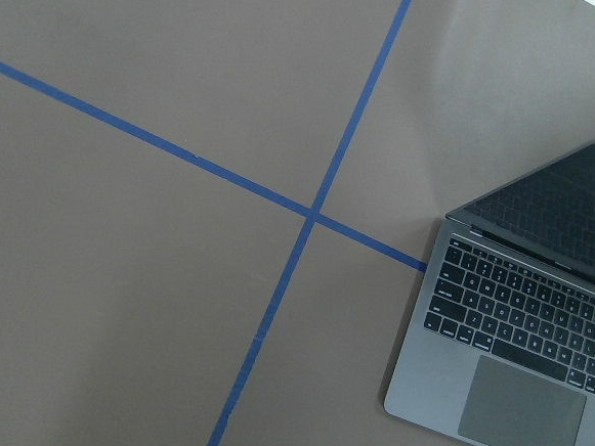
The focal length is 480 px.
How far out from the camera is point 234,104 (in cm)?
49.8

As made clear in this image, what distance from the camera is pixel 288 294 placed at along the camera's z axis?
0.48m

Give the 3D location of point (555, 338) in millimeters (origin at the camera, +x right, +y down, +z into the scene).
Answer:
(283, 127, 524)

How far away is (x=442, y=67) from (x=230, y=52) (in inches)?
9.51

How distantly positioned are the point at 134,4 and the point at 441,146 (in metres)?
0.36

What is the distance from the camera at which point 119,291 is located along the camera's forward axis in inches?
17.95

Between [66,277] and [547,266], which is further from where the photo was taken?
[547,266]

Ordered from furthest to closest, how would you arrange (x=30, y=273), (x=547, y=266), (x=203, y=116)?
(x=547, y=266) > (x=203, y=116) > (x=30, y=273)

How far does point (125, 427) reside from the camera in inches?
17.41

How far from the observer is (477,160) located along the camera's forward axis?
1.776 ft

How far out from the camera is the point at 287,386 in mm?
473

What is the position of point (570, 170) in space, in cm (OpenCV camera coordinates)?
(20.9, -4.0, 36.5)

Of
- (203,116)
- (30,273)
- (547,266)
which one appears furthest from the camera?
(547,266)

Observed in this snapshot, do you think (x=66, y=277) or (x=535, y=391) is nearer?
(x=66, y=277)

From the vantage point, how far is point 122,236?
462mm

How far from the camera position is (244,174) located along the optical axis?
1.613 feet

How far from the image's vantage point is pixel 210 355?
46.4 cm

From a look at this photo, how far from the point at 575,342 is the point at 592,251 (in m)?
0.12

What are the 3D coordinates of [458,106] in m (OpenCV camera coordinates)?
(0.184, -0.133, 0.545)

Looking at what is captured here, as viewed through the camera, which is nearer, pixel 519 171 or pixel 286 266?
pixel 286 266

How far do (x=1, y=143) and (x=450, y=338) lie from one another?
0.49 meters

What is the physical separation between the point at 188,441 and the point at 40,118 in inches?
13.57

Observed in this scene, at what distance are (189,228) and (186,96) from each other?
0.14 m
